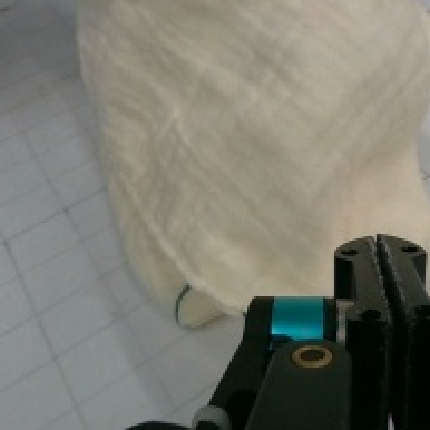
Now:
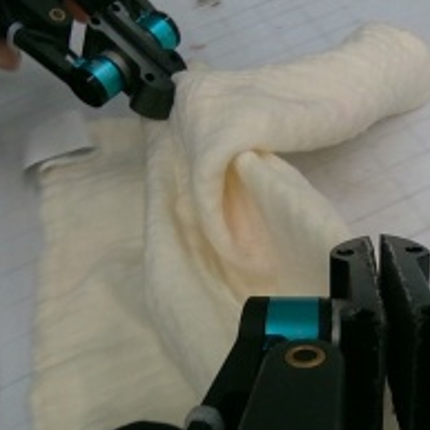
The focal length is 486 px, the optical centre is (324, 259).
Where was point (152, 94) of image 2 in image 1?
moved
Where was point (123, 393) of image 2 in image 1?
out of view
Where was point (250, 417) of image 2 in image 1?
on the gripper
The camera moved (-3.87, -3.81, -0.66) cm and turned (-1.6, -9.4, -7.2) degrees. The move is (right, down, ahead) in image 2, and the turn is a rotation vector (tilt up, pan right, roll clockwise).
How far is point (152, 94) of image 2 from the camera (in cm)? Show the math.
Same point in image 1: it moved, so can't triangulate
Depth by eye ~ 19.1 cm
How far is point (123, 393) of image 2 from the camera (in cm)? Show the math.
Same point in image 1: out of view, so can't triangulate
Depth by eye ~ 18.4 cm
